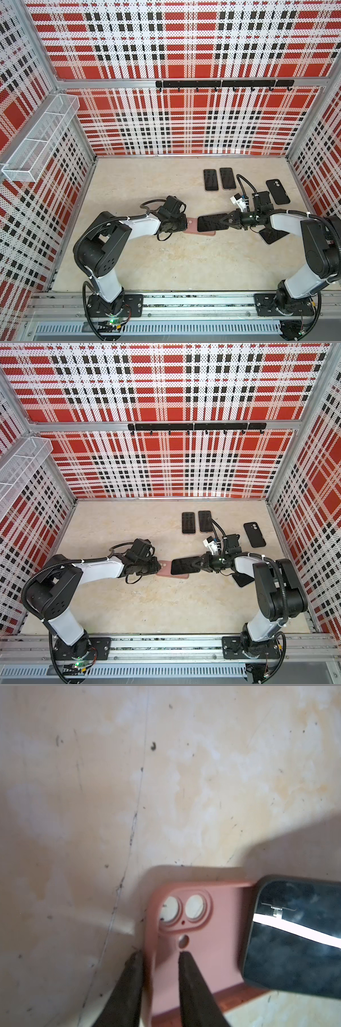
- Can you tell how far the black phone at [327, 942] is from the camera?
A: 5.4 cm
B: 11.4 cm
- B
- What is the lateral distance, with direction, from the gripper tips to the black phone at [327, 942]?
A: left: 10.0 cm
B: right: 10.0 cm
- B
